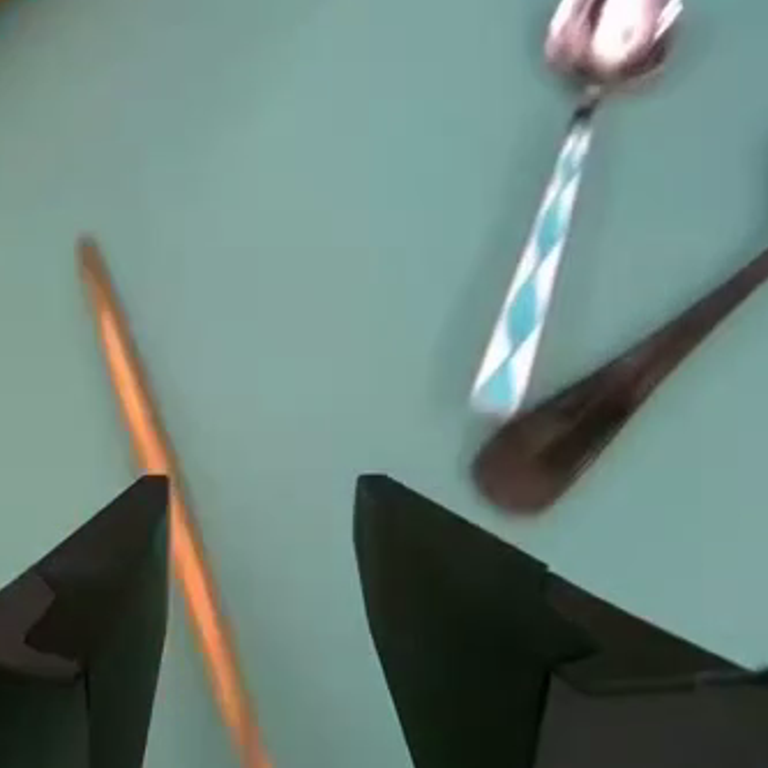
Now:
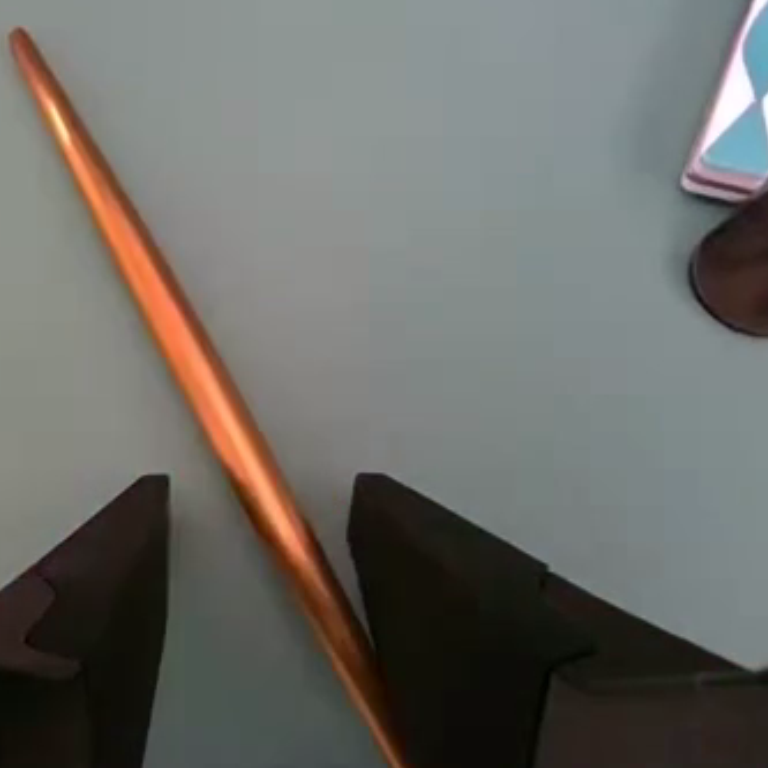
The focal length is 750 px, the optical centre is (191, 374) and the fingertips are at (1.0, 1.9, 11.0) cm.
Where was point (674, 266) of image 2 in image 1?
[459, 470]
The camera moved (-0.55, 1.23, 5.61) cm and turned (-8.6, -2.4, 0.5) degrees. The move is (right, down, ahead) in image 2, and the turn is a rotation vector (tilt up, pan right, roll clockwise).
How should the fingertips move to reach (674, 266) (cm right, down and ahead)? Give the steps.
Match in image 1: (459, 470)
Lens distortion: small
Without the rotation = (459, 470) rotated by (8.6, 2.4, -0.5) degrees = (493, 355)
Parallax in x = 493 − 674 = -181 px
Pixels from centre = 493 − 191 = 302 px
Depth = (focal length × move right − pixels from centre × move ahead) / parallax = (750 × (-0.55) − 302 × 5.61) / (-181) = (-412.5 − 1694.22) / (-181) = -2106.72 / (-181) = 11.6 cm
Right of the camera = (x − centre x) × depth / focal length = (674 − 191) × 11.6 / 750 = 7.5 cm
Down from the camera = (y − centre y) × depth / focal length = (266 − 374) × 11.6 / 750 = -1.7 cm
From the fingertips = (right, down, depth) − fingertips = (7.5, -1.7, 11.6) − (1.0, 1.9, 11.0) = (6.5, -3.6, 0.6) cm
Between the fingers? no
